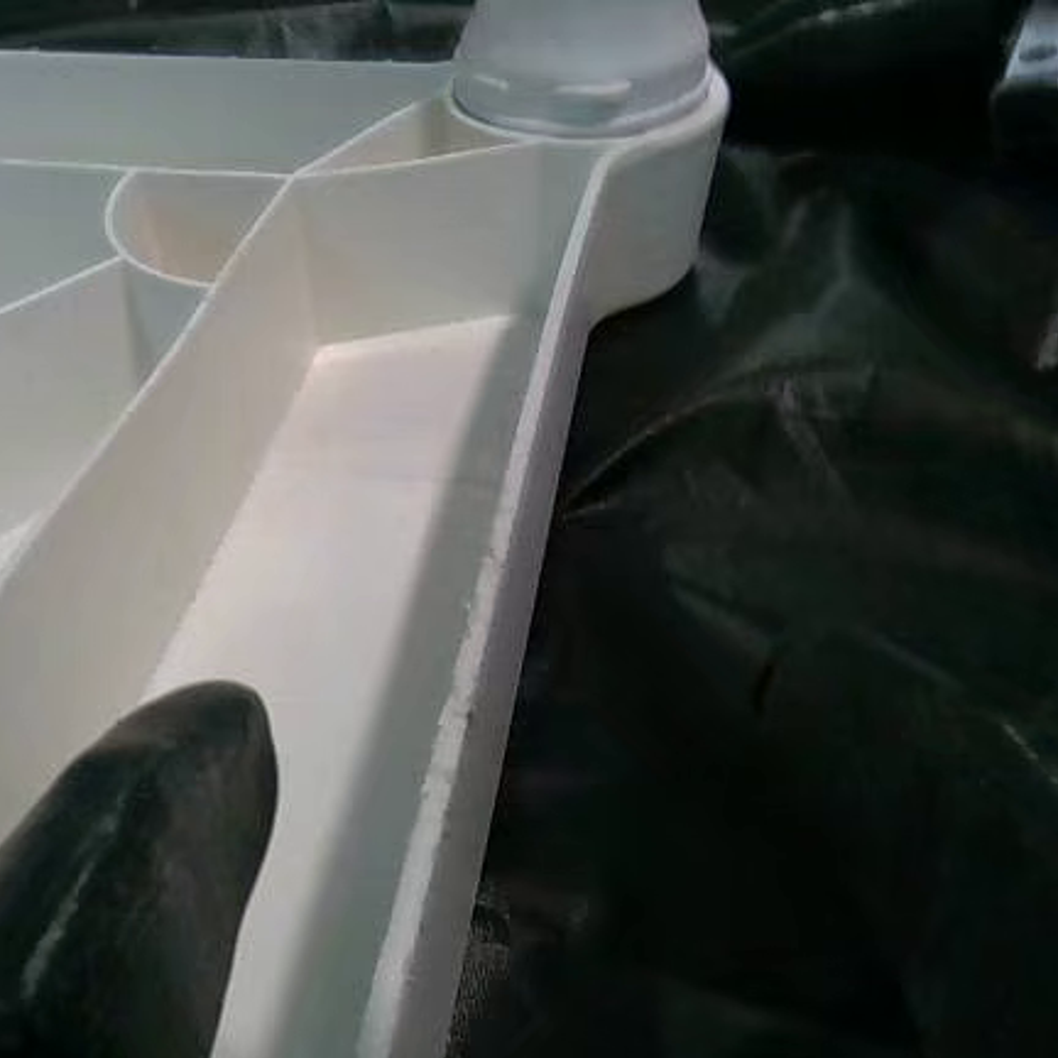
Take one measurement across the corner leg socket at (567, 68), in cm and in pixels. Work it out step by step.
Actual span ≈ 6.2 cm
Edge pixels: (454, 68), (716, 68)
Apparent span = 716 - 454 = 262 px
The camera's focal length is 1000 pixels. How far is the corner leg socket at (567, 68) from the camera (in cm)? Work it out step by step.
Depth = focal length · actual span / apparent span = 1000 · 6.2 / 262 = 23.7 cm
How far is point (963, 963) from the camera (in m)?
0.076
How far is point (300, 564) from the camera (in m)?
0.186
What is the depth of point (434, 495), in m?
0.199
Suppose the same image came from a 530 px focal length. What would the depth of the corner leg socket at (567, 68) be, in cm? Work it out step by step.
Depth = focal length · actual span / apparent span = 530 · 6.2 / 262 = 12.5 cm
